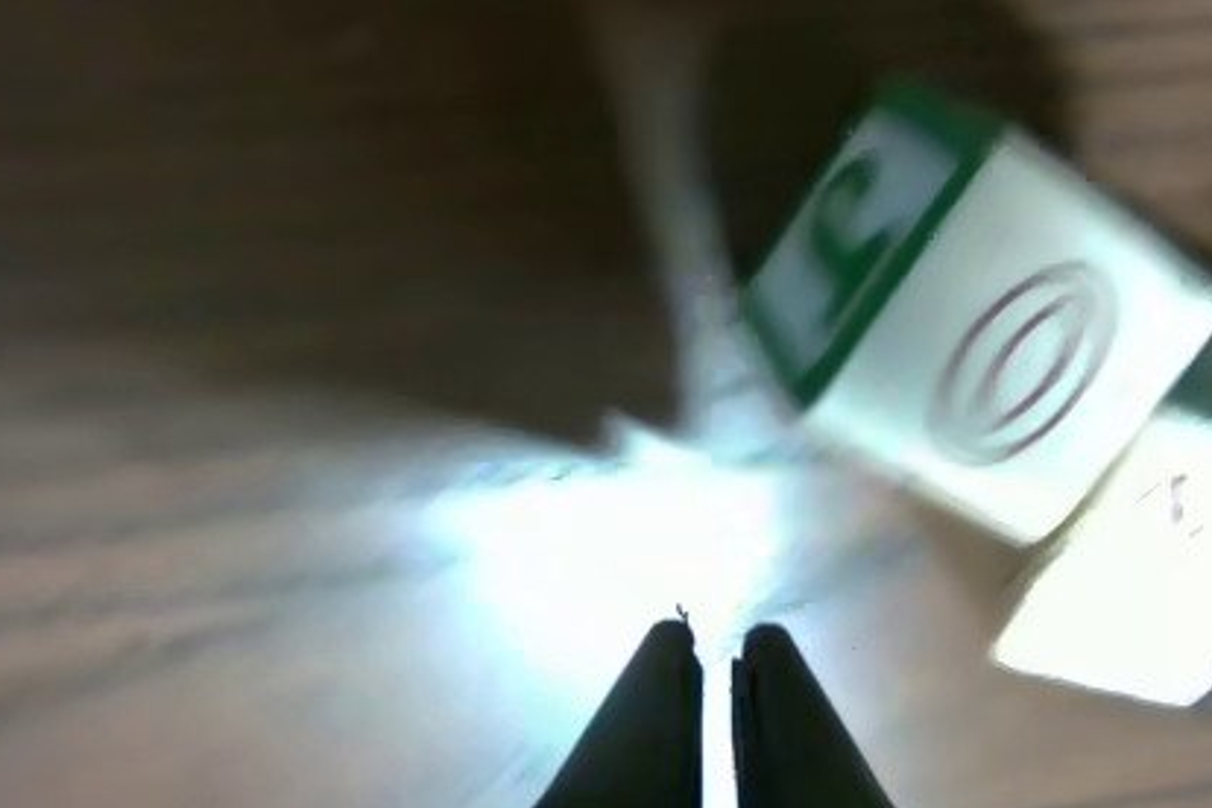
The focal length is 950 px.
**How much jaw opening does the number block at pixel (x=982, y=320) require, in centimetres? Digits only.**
4.0

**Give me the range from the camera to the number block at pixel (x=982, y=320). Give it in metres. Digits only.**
0.084

